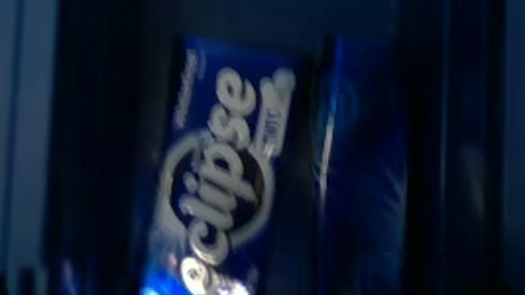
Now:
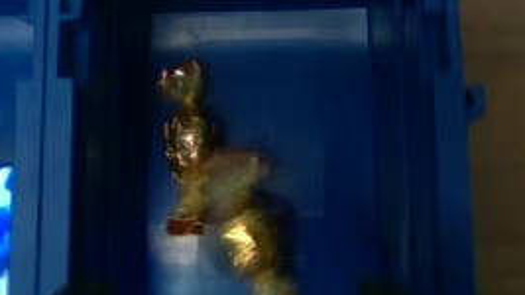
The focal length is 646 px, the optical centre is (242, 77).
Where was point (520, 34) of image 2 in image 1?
out of view
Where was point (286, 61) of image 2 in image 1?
out of view
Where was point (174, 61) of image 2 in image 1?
out of view
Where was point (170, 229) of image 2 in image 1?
hidden
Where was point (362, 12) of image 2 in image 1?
out of view
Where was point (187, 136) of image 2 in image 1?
out of view
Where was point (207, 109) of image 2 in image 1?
out of view
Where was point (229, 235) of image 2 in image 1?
out of view
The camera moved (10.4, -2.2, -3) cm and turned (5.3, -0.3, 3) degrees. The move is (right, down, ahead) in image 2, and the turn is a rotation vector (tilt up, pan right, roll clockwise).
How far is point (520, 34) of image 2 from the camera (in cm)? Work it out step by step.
Same point in image 1: out of view, so can't triangulate
Estimated depth ≈ 23.6 cm
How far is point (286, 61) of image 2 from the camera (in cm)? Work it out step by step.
Same point in image 1: out of view, so can't triangulate
Estimated depth ≈ 23.4 cm
